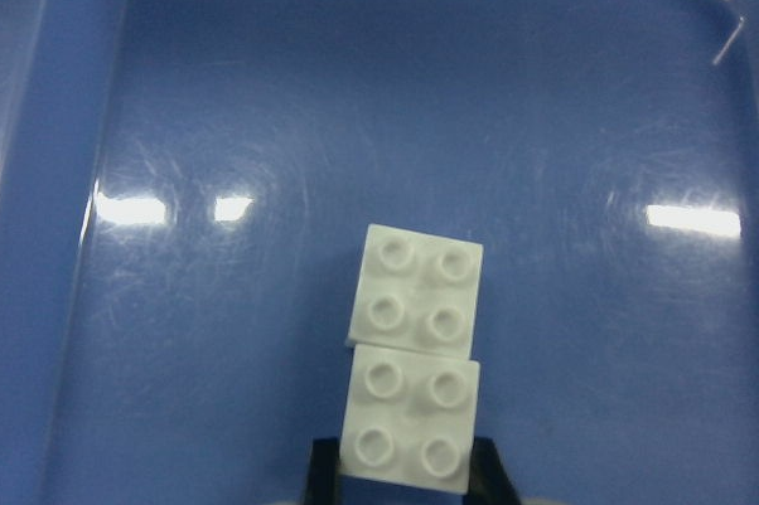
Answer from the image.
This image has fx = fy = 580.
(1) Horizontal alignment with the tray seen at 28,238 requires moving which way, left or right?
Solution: Left.
